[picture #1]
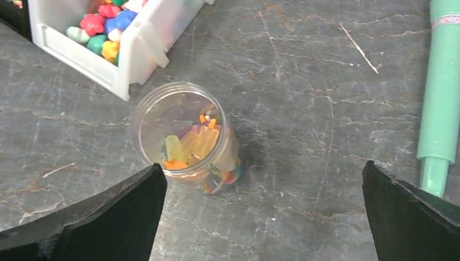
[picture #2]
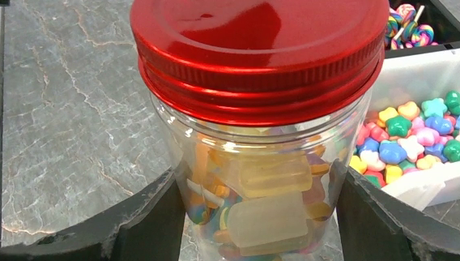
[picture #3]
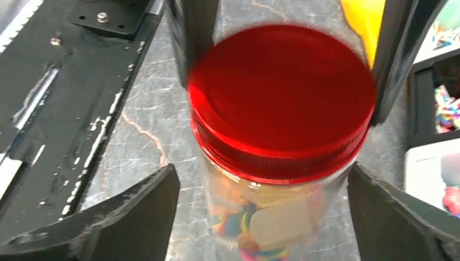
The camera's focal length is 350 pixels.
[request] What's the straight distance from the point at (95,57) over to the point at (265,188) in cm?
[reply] approx. 30.2 cm
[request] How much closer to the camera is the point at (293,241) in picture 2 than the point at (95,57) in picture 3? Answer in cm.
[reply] 25.1 cm
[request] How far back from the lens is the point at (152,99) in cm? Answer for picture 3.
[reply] approx. 34.2 cm
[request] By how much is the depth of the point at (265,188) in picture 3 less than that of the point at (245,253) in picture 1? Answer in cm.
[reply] 20.3 cm
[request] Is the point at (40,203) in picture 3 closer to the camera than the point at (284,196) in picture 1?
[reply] yes
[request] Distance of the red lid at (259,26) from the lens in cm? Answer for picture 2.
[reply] approx. 7.6 cm
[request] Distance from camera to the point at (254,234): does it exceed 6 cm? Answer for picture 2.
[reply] yes
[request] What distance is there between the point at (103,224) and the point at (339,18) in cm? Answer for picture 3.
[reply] approx. 45.1 cm
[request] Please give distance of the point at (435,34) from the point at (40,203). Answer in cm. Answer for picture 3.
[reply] approx. 46.8 cm
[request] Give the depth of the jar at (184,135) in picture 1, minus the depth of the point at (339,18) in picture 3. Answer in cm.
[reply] -21.4 cm
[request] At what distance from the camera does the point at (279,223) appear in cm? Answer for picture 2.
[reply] approx. 10.2 cm
